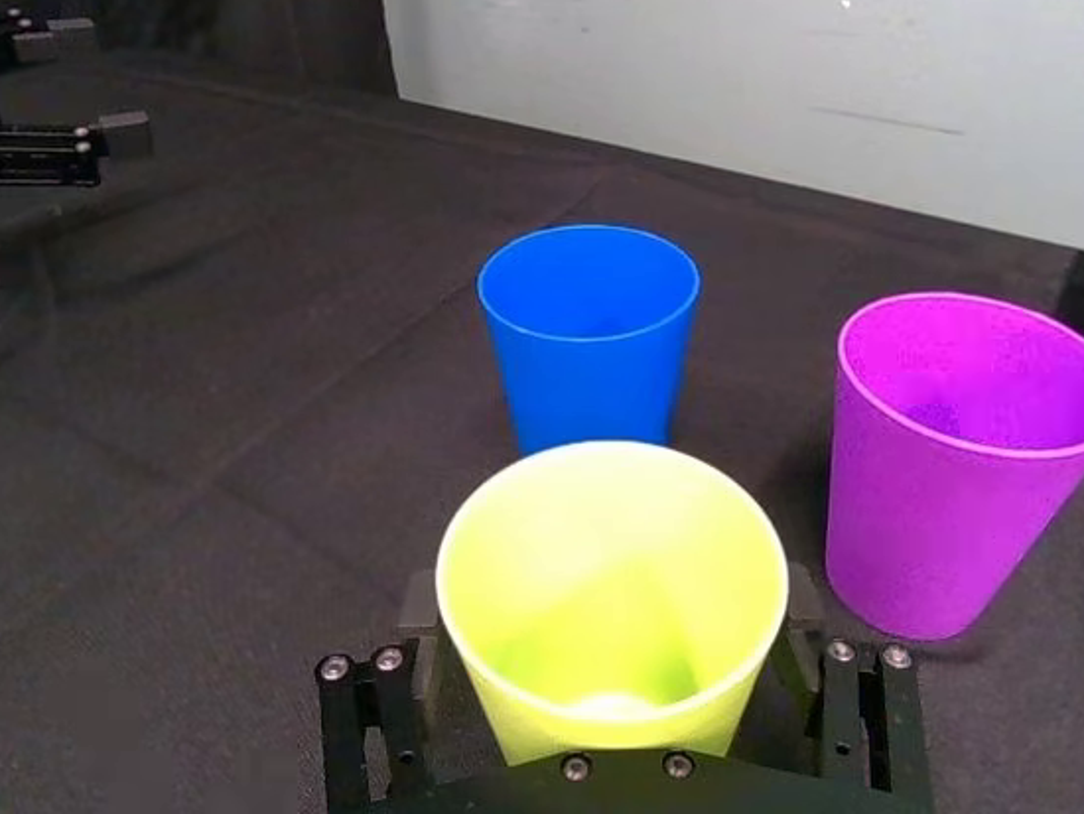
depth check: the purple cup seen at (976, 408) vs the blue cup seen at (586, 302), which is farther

the blue cup

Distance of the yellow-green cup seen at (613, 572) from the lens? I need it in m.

0.179 meters

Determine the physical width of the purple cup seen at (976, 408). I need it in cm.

5.9 centimeters

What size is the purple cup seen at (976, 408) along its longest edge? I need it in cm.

9.2 centimeters

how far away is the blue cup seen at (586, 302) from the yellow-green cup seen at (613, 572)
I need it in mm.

108 millimeters

